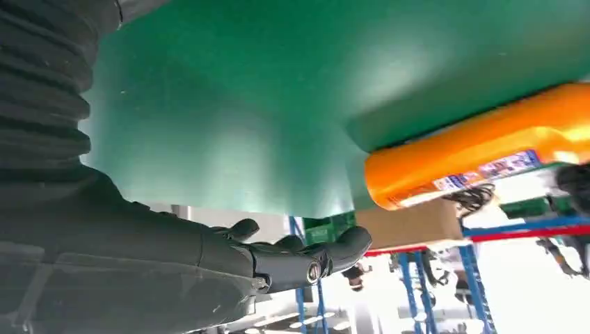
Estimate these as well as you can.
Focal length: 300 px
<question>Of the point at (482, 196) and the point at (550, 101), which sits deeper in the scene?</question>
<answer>Looks like the point at (482, 196).</answer>
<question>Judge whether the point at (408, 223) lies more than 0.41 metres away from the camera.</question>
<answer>yes</answer>
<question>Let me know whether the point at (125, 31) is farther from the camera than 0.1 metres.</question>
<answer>yes</answer>
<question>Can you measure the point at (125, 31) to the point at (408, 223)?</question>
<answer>Best guess: 0.688 metres.</answer>
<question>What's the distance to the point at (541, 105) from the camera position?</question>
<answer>Depth: 0.284 metres.</answer>
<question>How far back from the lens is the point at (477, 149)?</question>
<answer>Estimated at 0.316 metres.</answer>
